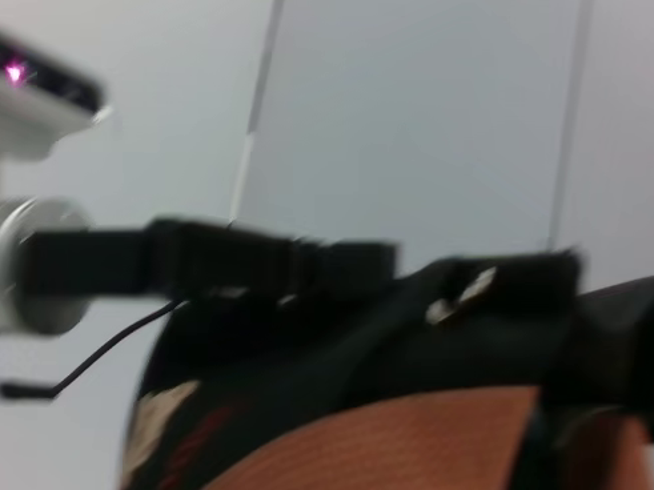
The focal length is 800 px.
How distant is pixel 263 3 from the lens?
2.817 ft

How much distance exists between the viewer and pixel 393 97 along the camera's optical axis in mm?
740

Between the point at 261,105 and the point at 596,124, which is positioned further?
the point at 261,105

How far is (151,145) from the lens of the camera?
0.796 m

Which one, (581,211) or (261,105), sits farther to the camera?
(261,105)

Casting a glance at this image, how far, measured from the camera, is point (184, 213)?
0.823m

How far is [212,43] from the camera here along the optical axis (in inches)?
32.57

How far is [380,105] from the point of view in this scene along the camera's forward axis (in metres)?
0.749

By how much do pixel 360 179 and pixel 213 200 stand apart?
177mm

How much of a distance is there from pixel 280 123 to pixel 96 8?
0.210 metres

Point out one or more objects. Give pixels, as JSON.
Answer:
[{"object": "bag", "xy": [400, 349]}]

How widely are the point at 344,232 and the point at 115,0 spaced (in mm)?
314

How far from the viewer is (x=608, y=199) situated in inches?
23.22

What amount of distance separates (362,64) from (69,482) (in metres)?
0.492

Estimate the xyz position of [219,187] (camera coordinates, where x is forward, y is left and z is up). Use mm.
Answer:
(843, 114, 61)

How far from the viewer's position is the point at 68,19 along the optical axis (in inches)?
29.23

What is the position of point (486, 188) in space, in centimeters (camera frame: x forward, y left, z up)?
(65.8, -12.9, 4.6)
